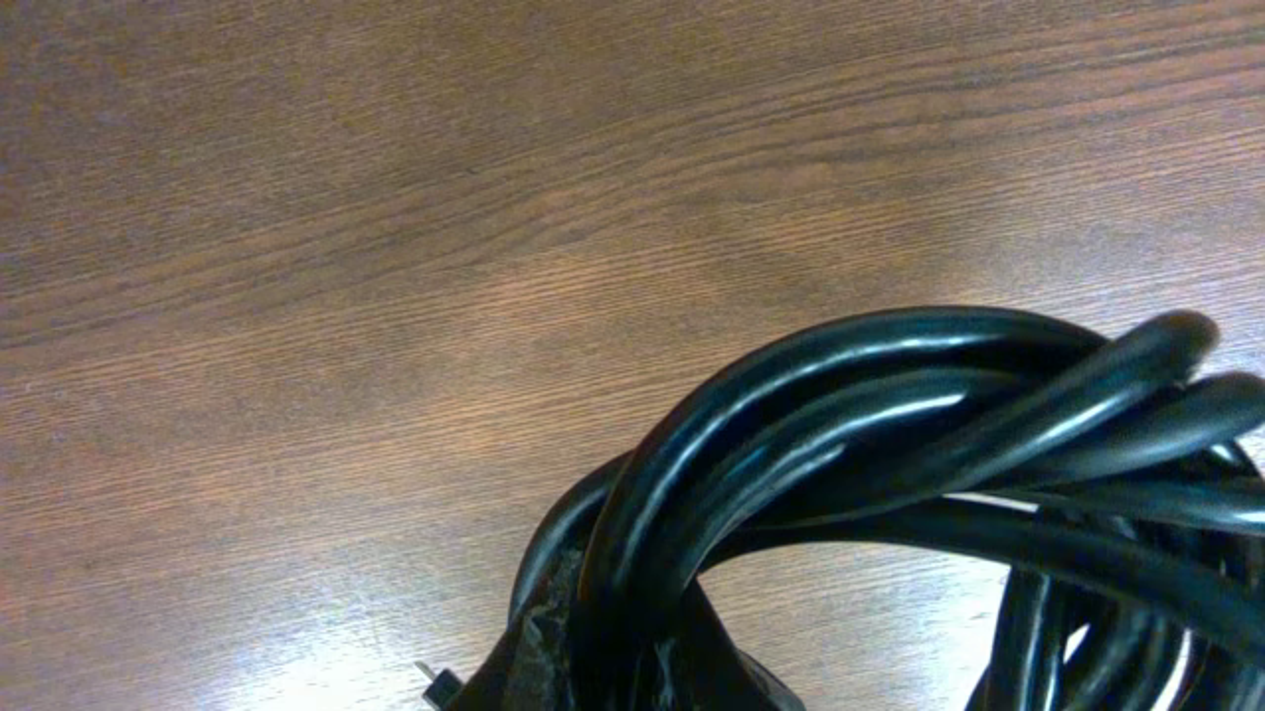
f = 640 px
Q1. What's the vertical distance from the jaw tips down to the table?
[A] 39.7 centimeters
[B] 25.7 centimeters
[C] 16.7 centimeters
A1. [C] 16.7 centimeters

